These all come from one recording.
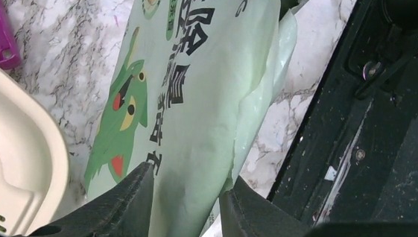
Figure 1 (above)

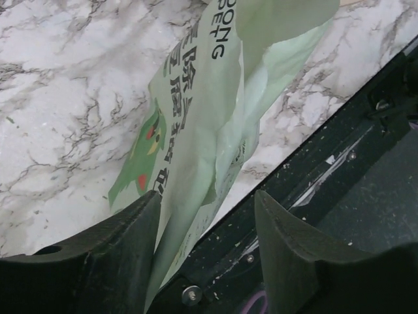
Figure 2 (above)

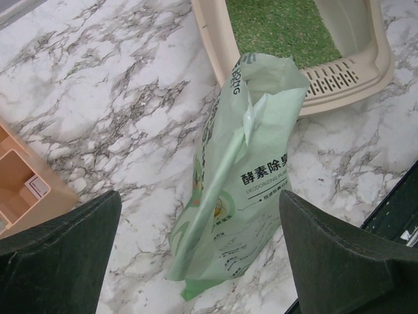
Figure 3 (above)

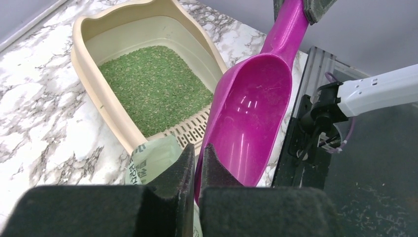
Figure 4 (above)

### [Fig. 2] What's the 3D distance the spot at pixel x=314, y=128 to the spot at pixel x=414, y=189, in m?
About 0.276 m

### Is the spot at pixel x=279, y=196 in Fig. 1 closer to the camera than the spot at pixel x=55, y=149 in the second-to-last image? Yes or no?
Yes

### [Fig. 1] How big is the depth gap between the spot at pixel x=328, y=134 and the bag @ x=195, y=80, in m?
About 0.247 m

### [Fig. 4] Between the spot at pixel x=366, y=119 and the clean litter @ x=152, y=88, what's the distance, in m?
About 0.622 m

